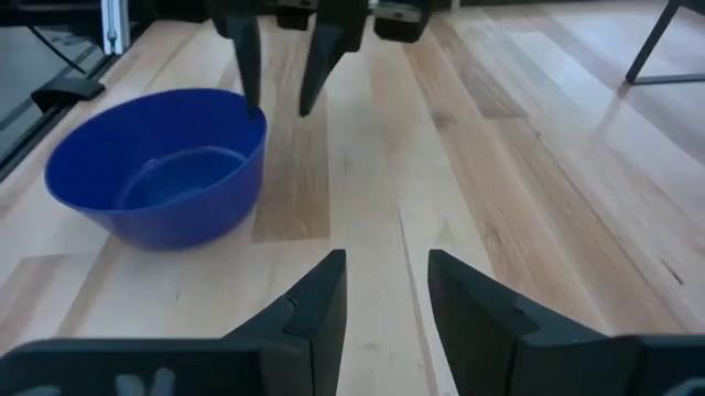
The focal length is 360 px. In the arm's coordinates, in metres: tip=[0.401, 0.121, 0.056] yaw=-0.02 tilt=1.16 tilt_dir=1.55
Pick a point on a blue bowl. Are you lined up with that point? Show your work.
Blue bowl: at (155, 166)
Where the gripper would land if lowered vertically: (378, 351)
Gap right in the image ≈ -0.150 m
Gap up in the image ≈ 0.128 m
Image right, in the arm's axes = (cos(yaw), sin(yaw)) = (cos(-0.02), sin(-0.02)) = (1.000, -0.020)
Image up, in the arm's axes = (-sin(yaw), cos(yaw)) = (0.020, 1.000)
Move = gap right × image right + gap up × image up = -0.150 × (1.000, -0.020) + 0.128 × (0.020, 1.000) = (-0.147, 0.131) m
Goal = tip + move = (0.401, 0.121) + (-0.147, 0.131) = (0.254, 0.252) m
Length of the move = √((-0.147)² + 0.131²) = 0.197 m
Lined up (within 0.02 m)? 0.197 ≥ 0.02, so no
